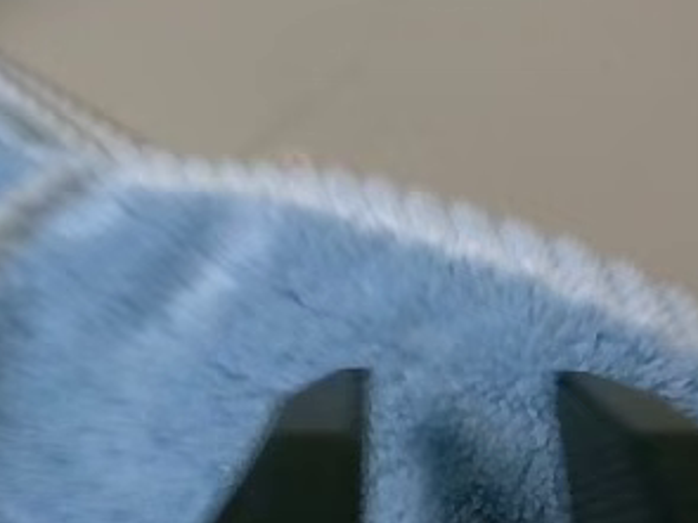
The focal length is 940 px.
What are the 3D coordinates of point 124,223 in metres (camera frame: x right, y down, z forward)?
(-0.034, -0.006, 0.142)

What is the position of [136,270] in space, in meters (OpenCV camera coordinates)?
(-0.031, 0.001, 0.138)

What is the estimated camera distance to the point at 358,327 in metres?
0.12

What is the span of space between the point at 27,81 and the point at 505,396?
126mm

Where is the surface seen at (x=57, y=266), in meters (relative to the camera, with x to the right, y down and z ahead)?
(-0.044, 0.001, 0.141)

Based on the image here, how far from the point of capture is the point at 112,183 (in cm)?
14.6

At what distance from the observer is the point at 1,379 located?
0.443 feet

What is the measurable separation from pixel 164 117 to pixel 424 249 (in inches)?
2.95

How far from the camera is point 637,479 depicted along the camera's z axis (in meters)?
0.07

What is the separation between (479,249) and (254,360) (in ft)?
0.11

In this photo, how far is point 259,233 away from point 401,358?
29mm

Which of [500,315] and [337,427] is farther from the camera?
[500,315]

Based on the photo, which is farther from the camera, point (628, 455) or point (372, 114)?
point (372, 114)

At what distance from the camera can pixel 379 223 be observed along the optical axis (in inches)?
5.23

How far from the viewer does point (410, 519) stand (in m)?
0.11

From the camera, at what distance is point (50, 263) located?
0.14 m

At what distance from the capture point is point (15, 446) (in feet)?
0.43

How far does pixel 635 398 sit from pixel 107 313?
8.0cm

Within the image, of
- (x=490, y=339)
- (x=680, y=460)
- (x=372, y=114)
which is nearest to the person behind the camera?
(x=680, y=460)

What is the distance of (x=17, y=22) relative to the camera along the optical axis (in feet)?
0.67

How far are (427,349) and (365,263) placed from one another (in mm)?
15

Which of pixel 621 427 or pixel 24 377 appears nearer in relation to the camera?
pixel 621 427

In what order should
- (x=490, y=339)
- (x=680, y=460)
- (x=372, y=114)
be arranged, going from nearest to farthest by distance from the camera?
(x=680, y=460)
(x=490, y=339)
(x=372, y=114)
